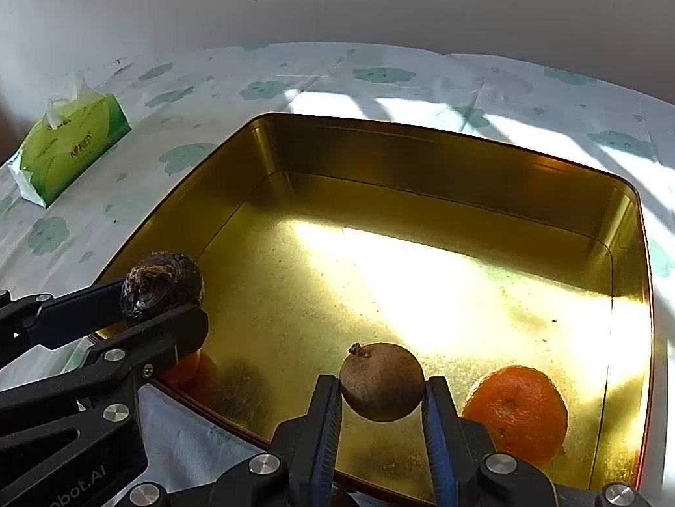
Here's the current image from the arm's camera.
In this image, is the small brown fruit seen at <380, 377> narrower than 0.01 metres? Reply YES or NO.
NO

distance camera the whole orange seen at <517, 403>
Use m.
0.128 metres

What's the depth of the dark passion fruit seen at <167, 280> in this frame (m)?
0.137 metres

